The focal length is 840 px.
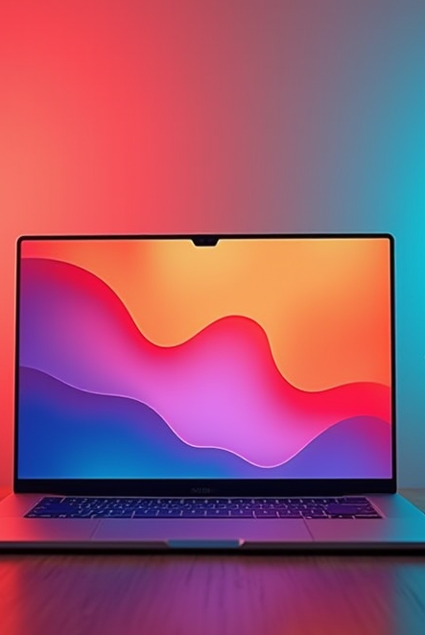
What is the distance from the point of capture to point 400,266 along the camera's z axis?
139 centimetres

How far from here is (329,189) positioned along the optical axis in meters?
1.39

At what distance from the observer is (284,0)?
4.61 ft

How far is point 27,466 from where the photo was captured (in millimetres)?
1085

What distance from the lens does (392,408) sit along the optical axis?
3.61 ft

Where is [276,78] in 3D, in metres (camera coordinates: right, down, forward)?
(0.10, -0.39, 1.40)

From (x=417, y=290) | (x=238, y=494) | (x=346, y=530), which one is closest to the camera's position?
(x=346, y=530)

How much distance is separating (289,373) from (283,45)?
0.59m

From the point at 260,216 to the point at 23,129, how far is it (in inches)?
16.4

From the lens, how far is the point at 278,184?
139cm

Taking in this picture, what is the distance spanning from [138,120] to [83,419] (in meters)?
0.55

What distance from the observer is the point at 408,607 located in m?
0.66

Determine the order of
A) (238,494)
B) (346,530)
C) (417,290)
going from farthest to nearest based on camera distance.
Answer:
(417,290), (238,494), (346,530)

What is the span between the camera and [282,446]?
109 cm

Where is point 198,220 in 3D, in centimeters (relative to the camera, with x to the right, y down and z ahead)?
(-2, -16, 139)

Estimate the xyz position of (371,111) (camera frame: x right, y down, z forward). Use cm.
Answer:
(26, -33, 140)

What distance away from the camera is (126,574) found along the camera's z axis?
2.49 feet

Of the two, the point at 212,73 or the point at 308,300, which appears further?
the point at 212,73

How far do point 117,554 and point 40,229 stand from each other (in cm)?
71

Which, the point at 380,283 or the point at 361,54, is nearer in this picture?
the point at 380,283

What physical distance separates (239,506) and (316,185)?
24.0 inches

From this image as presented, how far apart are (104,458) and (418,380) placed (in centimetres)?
57

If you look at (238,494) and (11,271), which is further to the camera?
(11,271)
